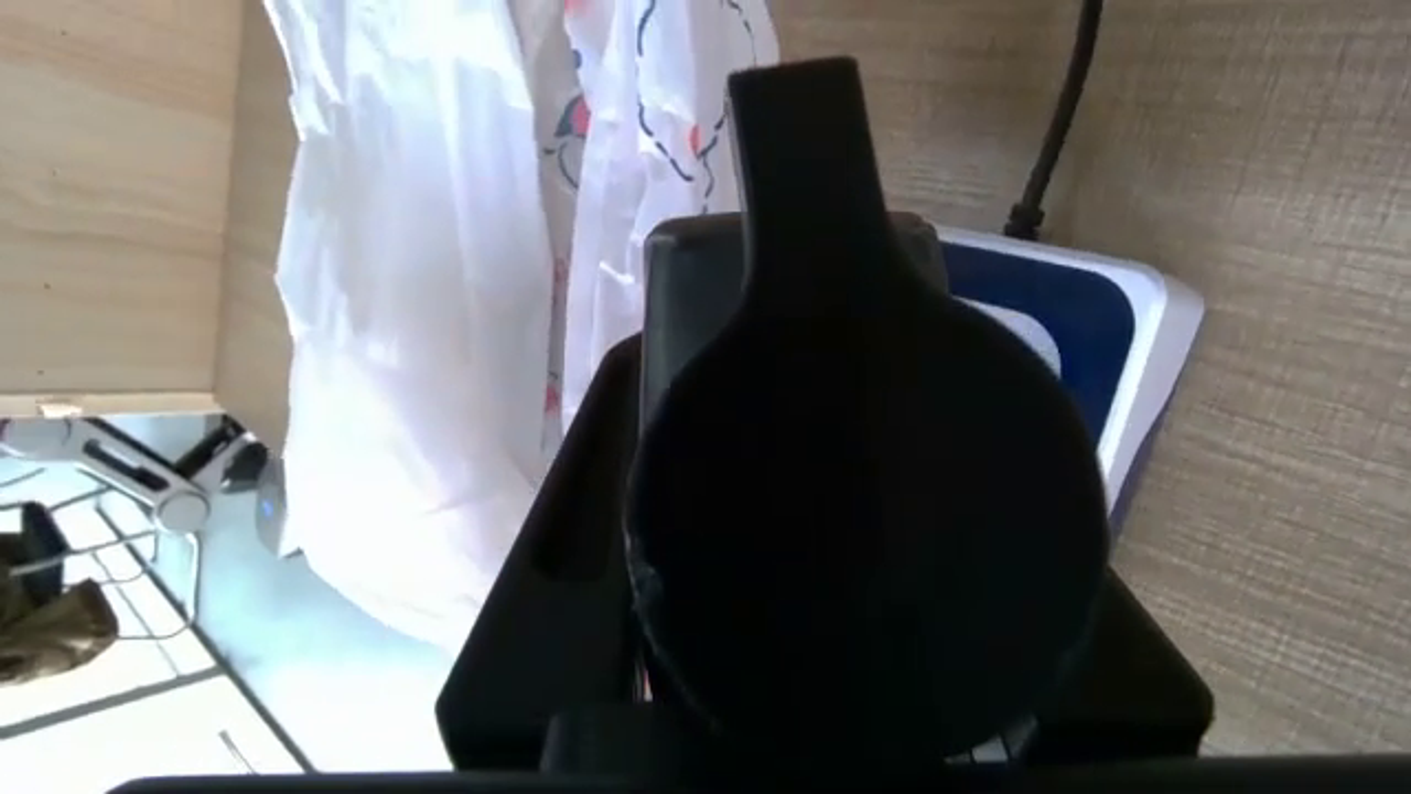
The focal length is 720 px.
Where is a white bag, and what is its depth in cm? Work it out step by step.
Pixel: (428, 201)
Edges: (293, 326), (550, 317)
Span in the image = √((550 − 293)² + (326 − 317)²) = 257 px
Real span ≈ 12.0 cm
Depth = focal length × real span ÷ span in the image = 720 × 12.0 ÷ 257 = 33.6 cm
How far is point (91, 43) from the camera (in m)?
0.485
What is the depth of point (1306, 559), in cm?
16.8
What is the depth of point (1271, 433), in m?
0.172
